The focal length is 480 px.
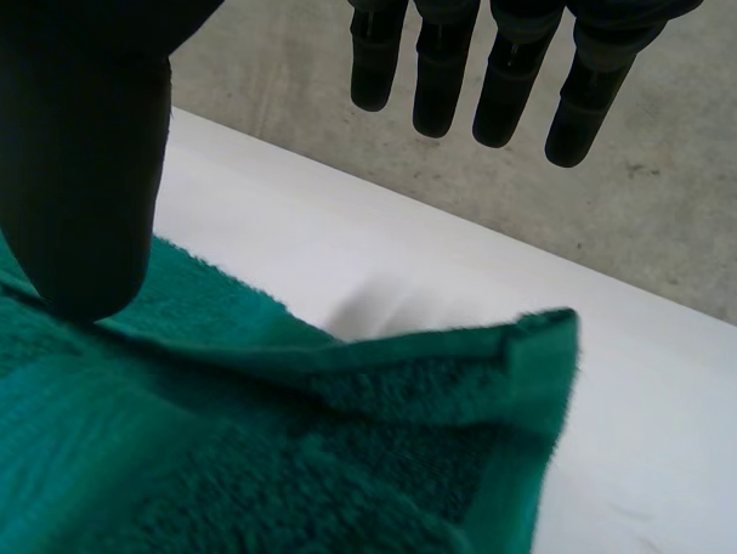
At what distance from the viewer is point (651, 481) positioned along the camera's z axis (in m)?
0.191

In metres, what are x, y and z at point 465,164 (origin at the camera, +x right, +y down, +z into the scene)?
(0.104, -0.120, 0.514)

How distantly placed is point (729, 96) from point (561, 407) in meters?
0.434

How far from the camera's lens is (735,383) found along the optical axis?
0.318 m

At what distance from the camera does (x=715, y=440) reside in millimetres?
239

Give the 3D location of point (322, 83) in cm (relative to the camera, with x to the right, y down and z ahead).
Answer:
(-5.2, -21.9, 53.7)

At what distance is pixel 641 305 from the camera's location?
0.423 metres

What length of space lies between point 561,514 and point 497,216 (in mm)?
397

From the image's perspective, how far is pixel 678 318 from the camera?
42.2 centimetres

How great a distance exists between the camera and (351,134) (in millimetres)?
545

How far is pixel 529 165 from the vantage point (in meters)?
0.493

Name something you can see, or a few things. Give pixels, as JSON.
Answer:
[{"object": "green towel", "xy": [219, 471]}]

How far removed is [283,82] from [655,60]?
0.379 m

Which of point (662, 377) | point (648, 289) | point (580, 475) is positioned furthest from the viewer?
point (648, 289)

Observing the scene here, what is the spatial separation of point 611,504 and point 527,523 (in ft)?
0.165

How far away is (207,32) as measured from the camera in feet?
1.854

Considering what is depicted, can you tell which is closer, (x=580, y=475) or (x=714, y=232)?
(x=580, y=475)

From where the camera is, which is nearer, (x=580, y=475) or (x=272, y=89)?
(x=580, y=475)
